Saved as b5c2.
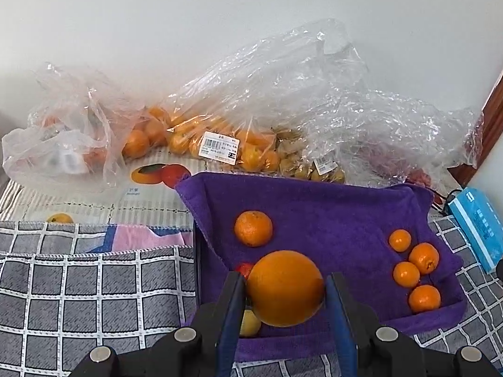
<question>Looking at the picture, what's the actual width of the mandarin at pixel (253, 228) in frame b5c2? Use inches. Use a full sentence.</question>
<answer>The real width of the mandarin at pixel (253, 228) in frame b5c2 is roughly 1.7 inches.</answer>
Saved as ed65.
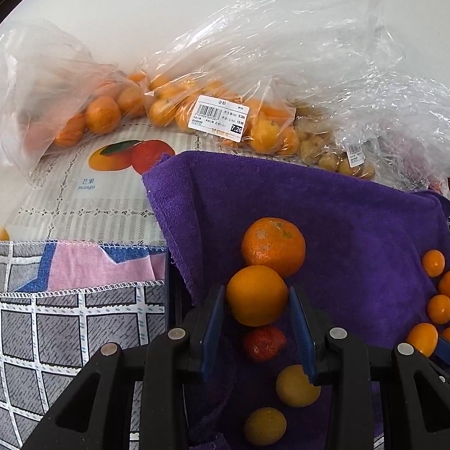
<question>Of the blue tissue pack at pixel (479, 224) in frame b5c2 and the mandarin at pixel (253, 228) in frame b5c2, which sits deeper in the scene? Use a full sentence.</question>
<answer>Of the blue tissue pack at pixel (479, 224) in frame b5c2 and the mandarin at pixel (253, 228) in frame b5c2, the one farther from the camera is the blue tissue pack.</answer>
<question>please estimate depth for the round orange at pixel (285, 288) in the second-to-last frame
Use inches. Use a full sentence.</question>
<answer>The range from the camera to the round orange at pixel (285, 288) in the second-to-last frame is 4.4 inches.</answer>
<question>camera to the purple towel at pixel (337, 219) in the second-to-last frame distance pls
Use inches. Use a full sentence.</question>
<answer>The camera's distance to the purple towel at pixel (337, 219) in the second-to-last frame comes out to 15.5 inches.</answer>
